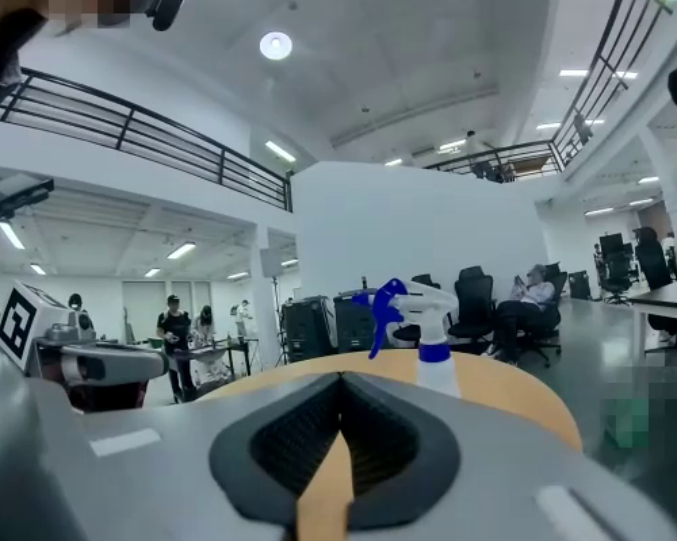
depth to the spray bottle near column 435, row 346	10.1 in
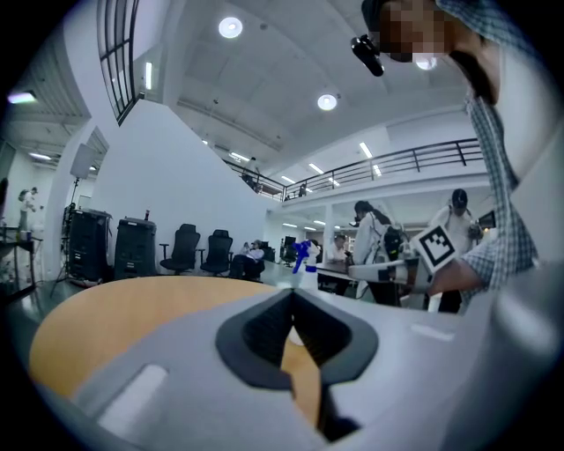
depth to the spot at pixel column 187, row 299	14.8 in
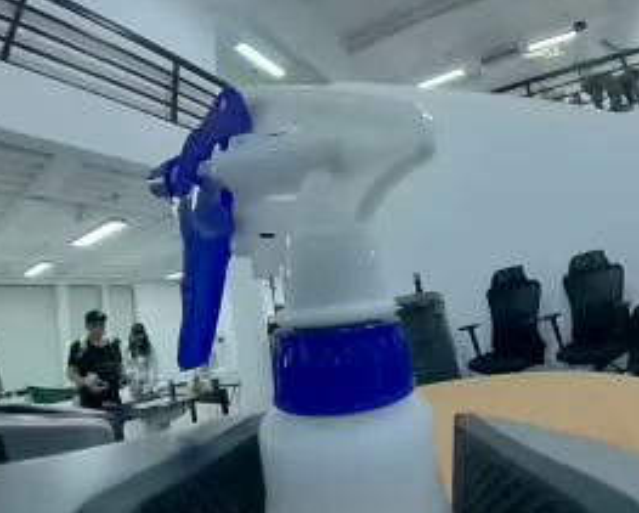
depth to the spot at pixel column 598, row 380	21.4 in
